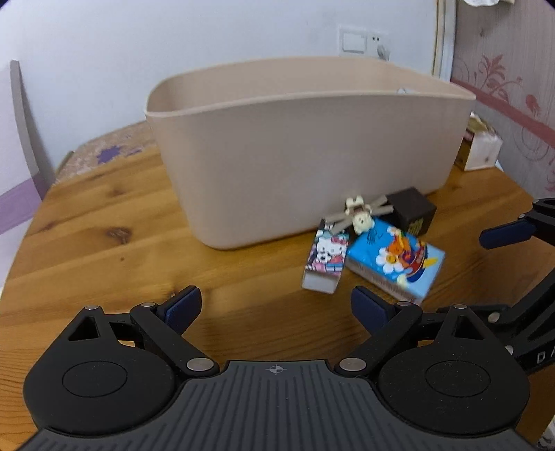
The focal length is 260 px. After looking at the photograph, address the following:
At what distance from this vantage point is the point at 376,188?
7.63 inches

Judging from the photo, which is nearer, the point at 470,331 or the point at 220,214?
the point at 470,331

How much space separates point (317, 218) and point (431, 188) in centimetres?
13.6

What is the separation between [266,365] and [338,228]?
13.3 cm

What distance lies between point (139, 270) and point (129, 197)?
0.408 feet

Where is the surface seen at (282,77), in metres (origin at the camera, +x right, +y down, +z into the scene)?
(0.007, -0.192, 0.294)

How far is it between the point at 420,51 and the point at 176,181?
874mm

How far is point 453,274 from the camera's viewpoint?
0.17m

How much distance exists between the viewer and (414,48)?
583mm

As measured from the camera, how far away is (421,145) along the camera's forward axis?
17.6 centimetres

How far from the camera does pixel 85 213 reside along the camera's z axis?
26.0cm

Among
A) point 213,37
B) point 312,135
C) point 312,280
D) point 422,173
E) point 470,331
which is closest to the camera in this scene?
point 470,331

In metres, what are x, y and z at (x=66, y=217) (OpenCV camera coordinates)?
(-0.281, -0.013, 0.260)

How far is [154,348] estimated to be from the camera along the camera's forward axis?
0.07m

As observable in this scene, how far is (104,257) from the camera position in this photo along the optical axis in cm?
20.7

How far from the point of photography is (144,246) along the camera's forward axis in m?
0.21

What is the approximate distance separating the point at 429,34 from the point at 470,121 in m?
0.61

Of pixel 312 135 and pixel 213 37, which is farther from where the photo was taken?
pixel 213 37

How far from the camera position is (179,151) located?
5.25 inches

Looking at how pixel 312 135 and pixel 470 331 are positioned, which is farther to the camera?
pixel 312 135

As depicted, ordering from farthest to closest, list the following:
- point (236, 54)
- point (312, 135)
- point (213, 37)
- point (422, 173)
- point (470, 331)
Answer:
1. point (236, 54)
2. point (213, 37)
3. point (422, 173)
4. point (312, 135)
5. point (470, 331)

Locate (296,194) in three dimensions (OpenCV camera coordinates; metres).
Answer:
(0.013, -0.022, 0.172)

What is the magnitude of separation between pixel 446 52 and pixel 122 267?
3.287 feet
